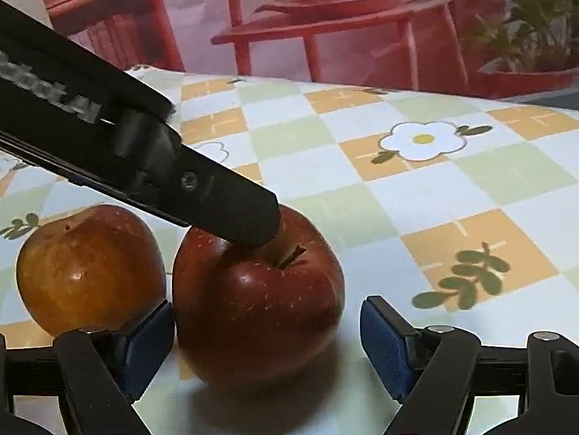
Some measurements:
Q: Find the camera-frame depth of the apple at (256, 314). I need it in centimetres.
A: 12.3 cm.
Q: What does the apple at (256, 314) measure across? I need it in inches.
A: 1.9 in.
